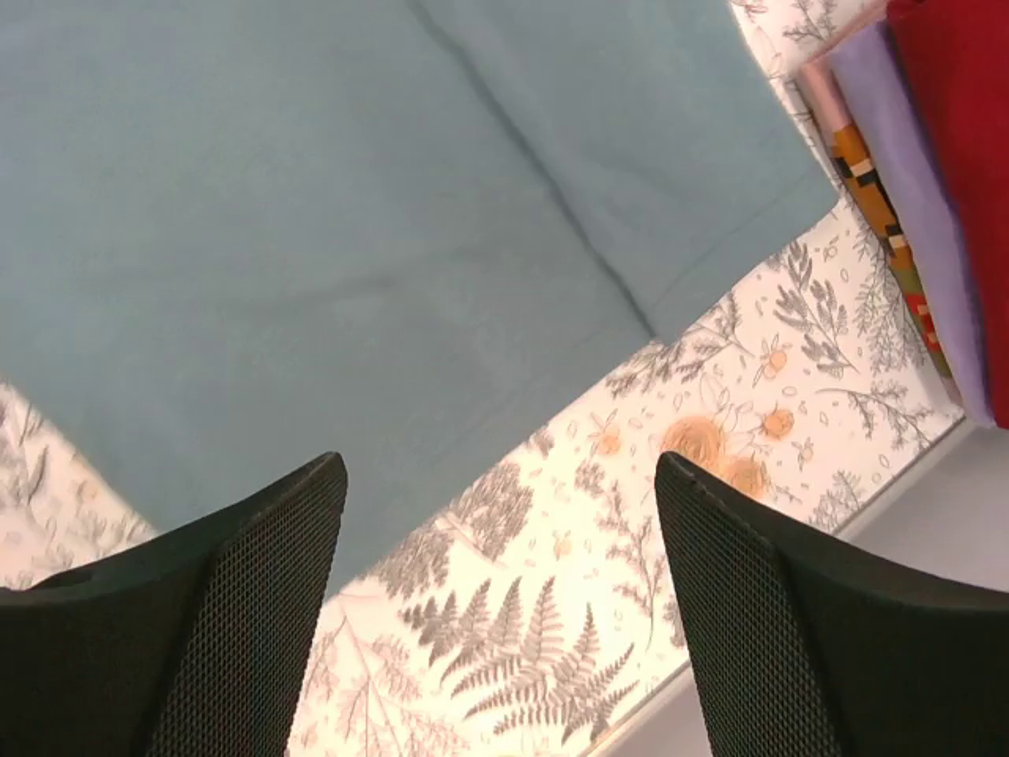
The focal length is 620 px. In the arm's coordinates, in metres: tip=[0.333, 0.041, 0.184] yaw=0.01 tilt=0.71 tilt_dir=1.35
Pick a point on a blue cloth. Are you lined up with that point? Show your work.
Blue cloth: pixel (295, 229)
Spot straight below the gripper: (435, 362)
Gap right in the image: about -0.064 m
Gap up in the image: about 0.066 m
Image right, in the arm's axes = (cos(yaw), sin(yaw)) = (cos(0.01), sin(0.01)) = (1.000, 0.010)
Image up, in the arm's axes = (-sin(yaw), cos(yaw)) = (-0.010, 1.000)
Move = gap right * image right + gap up * image up = -0.064 * (1.000, 0.010) + 0.066 * (-0.010, 1.000) = (-0.065, 0.065) m
Goal = tip + move = (0.333, 0.041) + (-0.065, 0.065) = (0.268, 0.106) m
Length of the move = sqrt((-0.065)^2 + 0.065^2) = 0.092 m
Lined up (within 0.02 m)? 0.092 >= 0.02, so no
